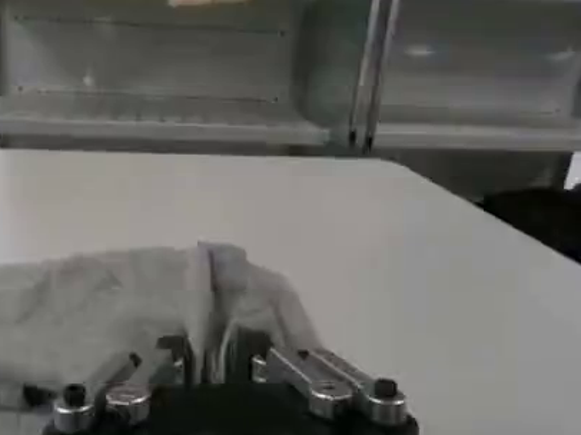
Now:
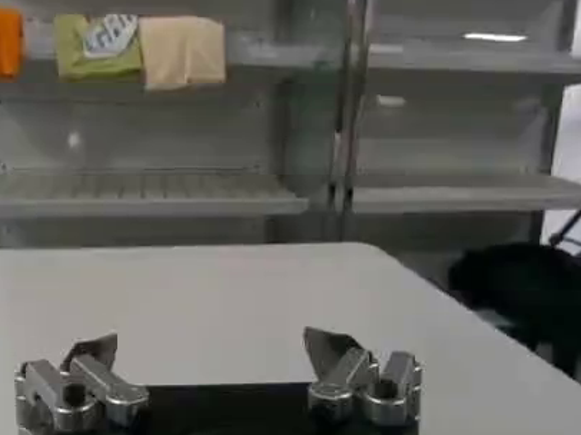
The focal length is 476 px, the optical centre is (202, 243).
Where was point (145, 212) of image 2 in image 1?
[163, 135]
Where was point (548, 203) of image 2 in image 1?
[577, 145]
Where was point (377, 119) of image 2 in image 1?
[406, 53]
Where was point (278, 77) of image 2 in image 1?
[304, 4]
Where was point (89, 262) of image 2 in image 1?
[111, 163]
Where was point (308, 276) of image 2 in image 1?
[330, 185]
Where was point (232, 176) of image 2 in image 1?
[252, 106]
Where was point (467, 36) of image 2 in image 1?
out of view
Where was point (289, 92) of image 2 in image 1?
[316, 21]
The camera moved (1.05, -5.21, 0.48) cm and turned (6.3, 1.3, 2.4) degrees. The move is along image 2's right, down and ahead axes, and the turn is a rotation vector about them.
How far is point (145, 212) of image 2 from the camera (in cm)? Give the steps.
Same point in image 1: (163, 135)
Lens distortion: small
Corrected for the turn = (163, 135) rotated by (-6.3, -1.3, -2.4) degrees = (150, 191)
Shift in y = 191 - 212 = -21 px
Pixels from centre = 191 - 243 = -52 px
Depth = (focal length · move down - pixels from centre · move ahead) / shift = (476 · (-5.21) - (-52) · 0.48) / (-21) = (-2479.96 - (-24.96)) / (-21) = -2455 / (-21) = 116.9 cm
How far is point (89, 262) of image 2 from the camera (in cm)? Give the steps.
Same point in image 1: (111, 163)
Lens distortion: small
Corrected for the turn = (111, 163) rotated by (-6.3, -1.3, -2.4) degrees = (99, 220)
Shift in y = 220 - 262 = -42 px
Pixels from centre = 220 - 243 = -23 px
Depth = (focal length · move down - pixels from centre · move ahead) / shift = (476 · (-5.21) - (-23) · 0.48) / (-42) = (-2479.96 - (-11.04)) / (-42) = -2468.92 / (-42) = 58.8 cm
